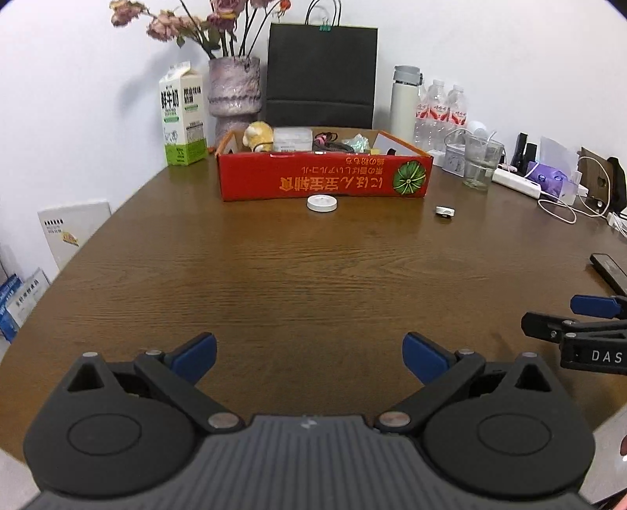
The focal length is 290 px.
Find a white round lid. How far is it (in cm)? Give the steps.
Position in the image: (321, 203)
Edges: (307, 203), (337, 203)
Apparent size = 337 - 307 = 30 px
True size: about 4.0 cm
Depth = focal length * true size / apparent size = 290 * 4.0 / 30 = 38.7 cm
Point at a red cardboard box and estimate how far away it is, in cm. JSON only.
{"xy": [325, 181], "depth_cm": 40.7}
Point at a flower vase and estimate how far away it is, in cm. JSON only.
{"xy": [234, 94], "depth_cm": 56.7}
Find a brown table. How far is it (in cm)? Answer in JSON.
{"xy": [314, 275], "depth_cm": 27.1}
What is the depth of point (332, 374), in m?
0.185
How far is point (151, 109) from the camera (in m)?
0.668
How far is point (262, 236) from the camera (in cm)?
32.6
